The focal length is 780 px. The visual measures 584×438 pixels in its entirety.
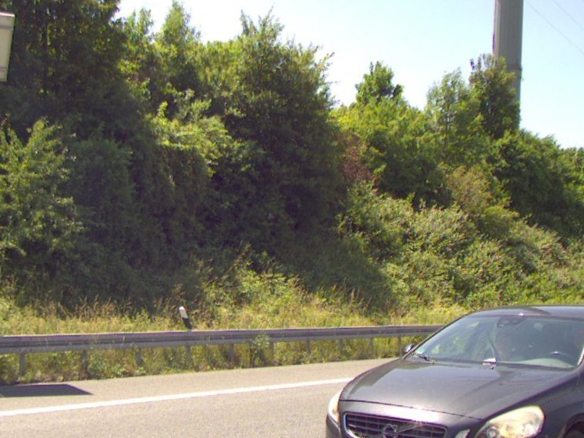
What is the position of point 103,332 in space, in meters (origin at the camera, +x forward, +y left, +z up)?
(14.38, 3.60, -2.07)

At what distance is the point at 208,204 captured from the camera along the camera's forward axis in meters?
25.3

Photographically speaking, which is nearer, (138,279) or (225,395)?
(225,395)

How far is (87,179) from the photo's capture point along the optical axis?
67.1ft

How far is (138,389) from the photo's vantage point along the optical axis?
472 inches

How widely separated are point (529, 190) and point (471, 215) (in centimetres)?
1252

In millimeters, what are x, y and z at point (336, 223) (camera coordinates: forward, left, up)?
(32692, -1772, -228)

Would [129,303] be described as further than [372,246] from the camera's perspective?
No

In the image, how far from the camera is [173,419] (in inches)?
357

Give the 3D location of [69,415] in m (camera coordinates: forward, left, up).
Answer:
(9.15, 2.74, -2.32)

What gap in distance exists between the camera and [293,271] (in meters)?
25.6

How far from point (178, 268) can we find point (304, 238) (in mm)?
8885

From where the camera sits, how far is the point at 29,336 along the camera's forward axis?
43.3 ft

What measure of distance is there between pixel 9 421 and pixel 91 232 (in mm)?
12027

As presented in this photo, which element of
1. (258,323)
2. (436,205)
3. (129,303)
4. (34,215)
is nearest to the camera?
(34,215)

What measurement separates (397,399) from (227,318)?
15.1m

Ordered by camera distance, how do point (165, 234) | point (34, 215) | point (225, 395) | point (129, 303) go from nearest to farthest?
point (225, 395) < point (34, 215) < point (129, 303) < point (165, 234)

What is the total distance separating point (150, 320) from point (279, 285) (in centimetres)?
846

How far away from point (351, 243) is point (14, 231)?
54.8ft

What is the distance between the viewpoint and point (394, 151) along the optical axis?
129 ft

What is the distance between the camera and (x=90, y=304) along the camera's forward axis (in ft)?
59.3

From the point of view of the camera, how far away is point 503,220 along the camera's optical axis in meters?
39.3

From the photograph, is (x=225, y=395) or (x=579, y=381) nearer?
(x=579, y=381)
